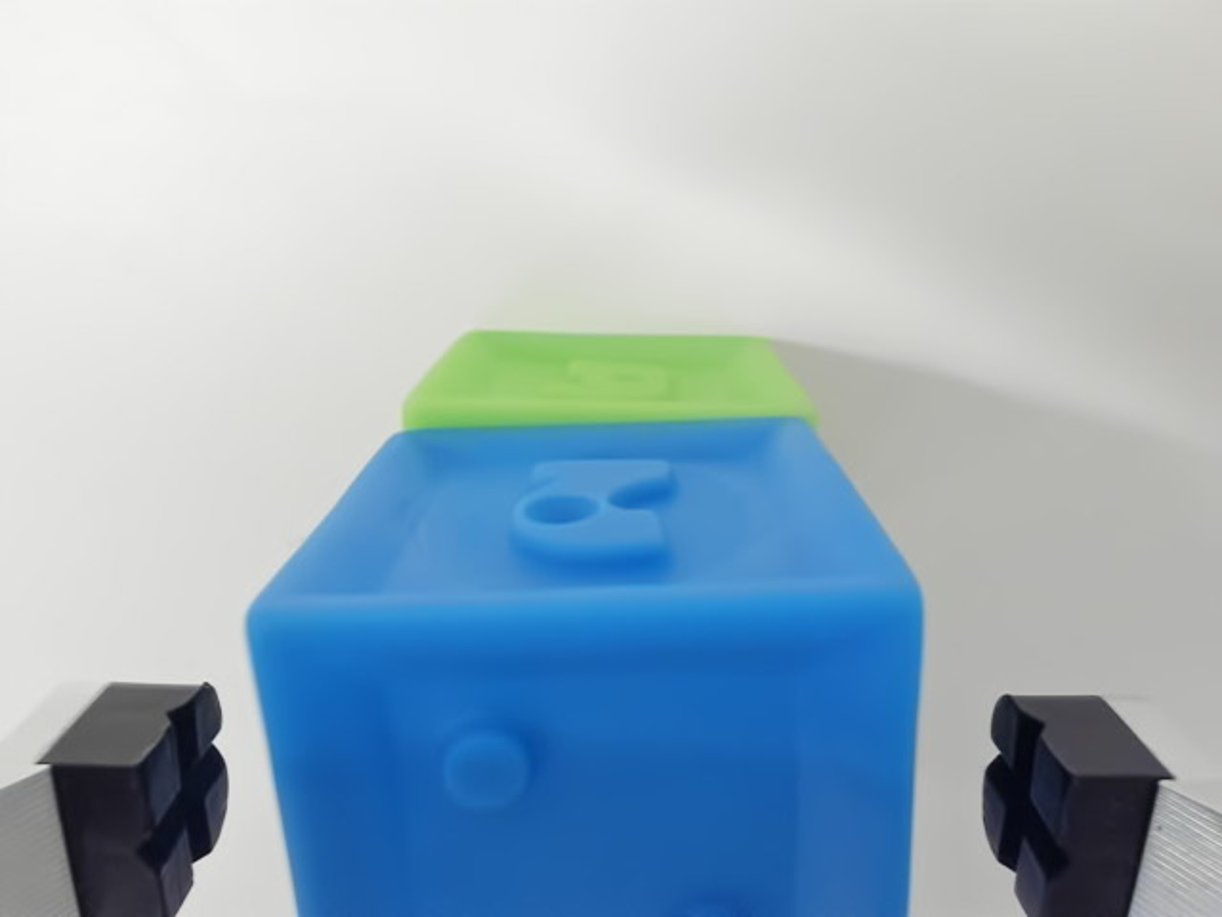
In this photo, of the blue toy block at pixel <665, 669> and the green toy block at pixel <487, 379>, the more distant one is the green toy block.
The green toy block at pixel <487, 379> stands 5 cm high.
